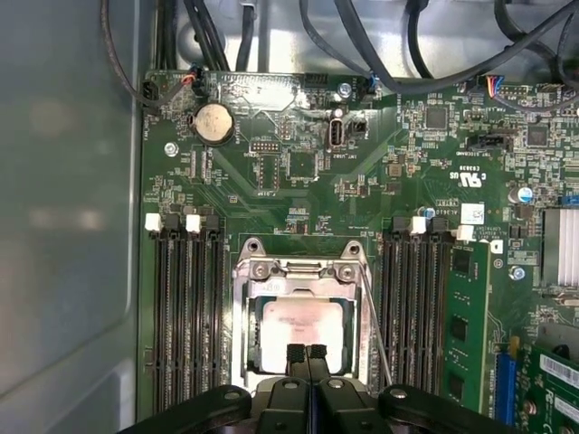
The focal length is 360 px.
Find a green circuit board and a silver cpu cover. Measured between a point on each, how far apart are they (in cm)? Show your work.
Green circuit board: pixel (447, 153), depth ≈ 19.9 cm
Silver cpu cover: pixel (310, 300), depth ≈ 19.1 cm
Difference in the image plane ≈ 11.1 cm
Depth difference = 19.9 − 19.1 = 0.8 cm
Total distance = √(difference in the image plane² + depth difference²) = √(11.1² + 0.8²) = 11.1 cm
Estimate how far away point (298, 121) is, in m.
0.198
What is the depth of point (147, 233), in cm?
19.5
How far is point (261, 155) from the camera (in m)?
0.198
